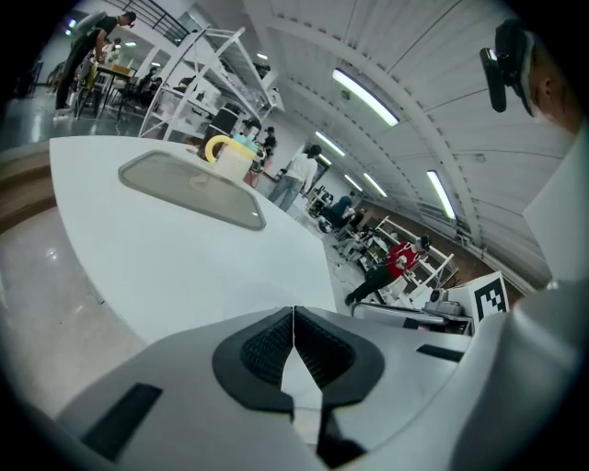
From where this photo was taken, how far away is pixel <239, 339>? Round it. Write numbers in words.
six centimetres
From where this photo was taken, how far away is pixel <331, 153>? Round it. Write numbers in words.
four hundred thirty-two centimetres
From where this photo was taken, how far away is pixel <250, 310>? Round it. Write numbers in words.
seventeen centimetres
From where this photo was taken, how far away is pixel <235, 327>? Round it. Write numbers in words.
seven centimetres
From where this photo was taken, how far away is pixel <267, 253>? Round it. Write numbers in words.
twenty-nine centimetres
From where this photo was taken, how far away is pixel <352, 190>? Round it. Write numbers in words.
four hundred sixty-two centimetres
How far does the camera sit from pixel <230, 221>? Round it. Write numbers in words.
twenty-nine centimetres
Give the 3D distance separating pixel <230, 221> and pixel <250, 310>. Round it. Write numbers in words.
twenty centimetres
